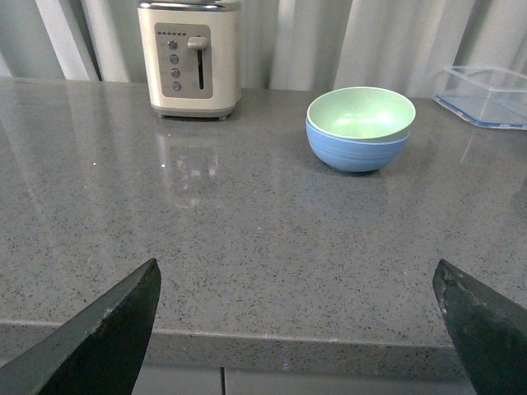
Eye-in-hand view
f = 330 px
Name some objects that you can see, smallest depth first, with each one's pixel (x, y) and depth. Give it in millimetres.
- blue bowl: [345, 155], 395 mm
- green bowl: [358, 113], 473 mm
- cream toaster: [191, 50], 500 mm
- clear plastic container: [482, 96], 616 mm

